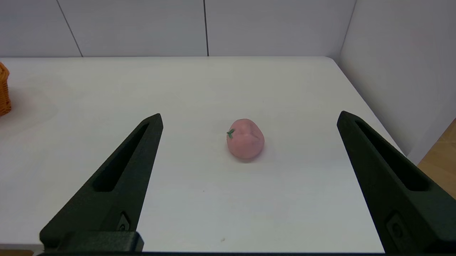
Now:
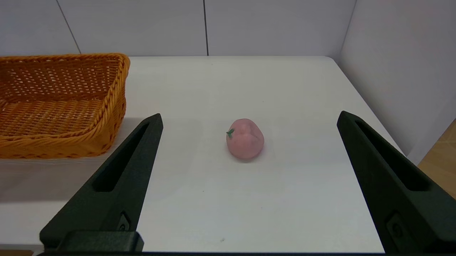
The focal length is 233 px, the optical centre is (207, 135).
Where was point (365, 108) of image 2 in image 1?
[365, 109]
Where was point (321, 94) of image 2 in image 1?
[321, 94]
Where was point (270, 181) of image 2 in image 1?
[270, 181]
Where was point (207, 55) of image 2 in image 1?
[207, 55]
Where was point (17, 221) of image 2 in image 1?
[17, 221]
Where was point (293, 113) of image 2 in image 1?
[293, 113]
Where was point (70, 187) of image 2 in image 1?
[70, 187]
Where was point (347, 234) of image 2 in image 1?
[348, 234]
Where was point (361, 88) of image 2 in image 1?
[360, 88]
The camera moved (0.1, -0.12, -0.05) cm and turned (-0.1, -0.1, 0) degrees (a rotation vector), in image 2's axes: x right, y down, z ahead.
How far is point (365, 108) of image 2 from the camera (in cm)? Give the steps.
Same point in image 1: (365, 109)
Lens distortion: too large to triangulate
Depth by eye ≈ 58.2 cm
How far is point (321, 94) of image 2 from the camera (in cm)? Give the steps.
Same point in image 1: (321, 94)
Lens distortion: small
Corrected for the turn = (321, 94) rotated by (0.1, 0.1, 0) degrees = (322, 94)
Parallax in x = 322 - 321 = 1 px, too small to triangulate
Depth by eye ≈ 63.4 cm
